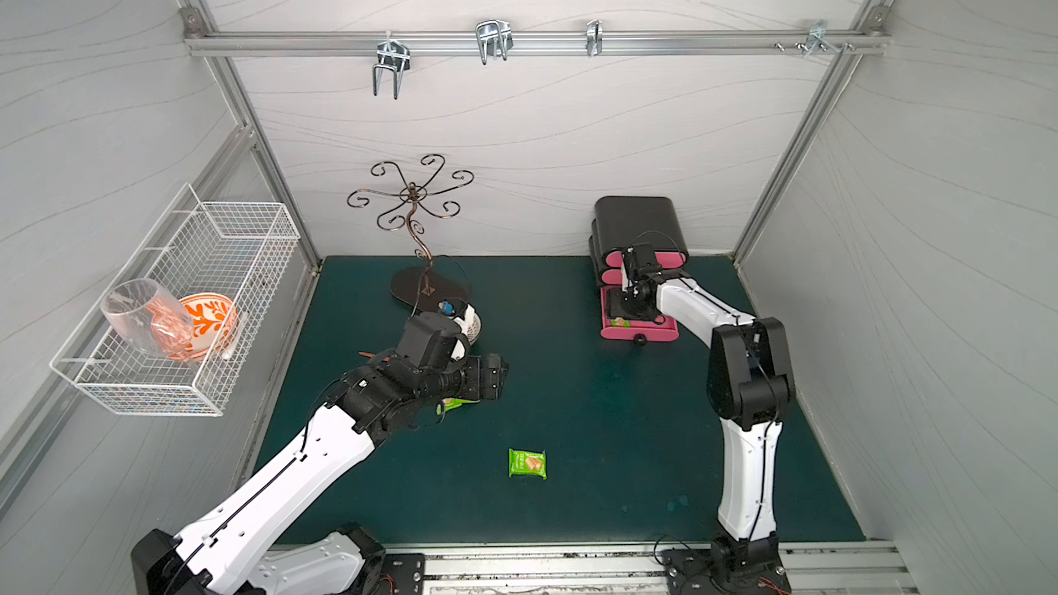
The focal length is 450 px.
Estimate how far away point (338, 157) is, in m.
1.025
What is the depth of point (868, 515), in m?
0.839
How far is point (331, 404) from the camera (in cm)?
49.2
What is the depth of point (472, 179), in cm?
92.6
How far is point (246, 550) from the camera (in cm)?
40.4
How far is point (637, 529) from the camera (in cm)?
80.7
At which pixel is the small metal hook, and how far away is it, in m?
(593, 42), 0.803 m
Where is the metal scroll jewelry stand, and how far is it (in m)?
(412, 287), 1.145 m
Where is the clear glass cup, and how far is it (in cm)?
(164, 327), 56.7 cm
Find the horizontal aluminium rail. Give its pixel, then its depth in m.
(197, 43), 0.788 m
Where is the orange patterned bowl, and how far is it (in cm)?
(194, 328), 67.8 cm
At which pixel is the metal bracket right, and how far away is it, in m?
(817, 39), 0.784 m
